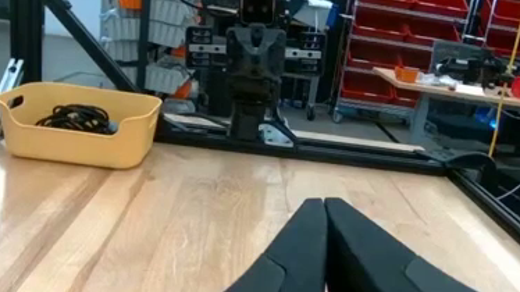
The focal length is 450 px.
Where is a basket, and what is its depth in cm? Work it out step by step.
Location: (116, 150)
Edge pixels: (1, 115), (152, 134)
Size in the image = sqrt((152 - 1)^2 + (134 - 115)^2) = 152 px
Physical size ≈ 18.9 cm
Distance from the camera = focal length * physical size / size in the image = 450 * 18.9 / 152 = 56.0 cm
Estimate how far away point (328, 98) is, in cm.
436.5
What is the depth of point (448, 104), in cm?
311.3
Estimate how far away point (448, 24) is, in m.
4.111
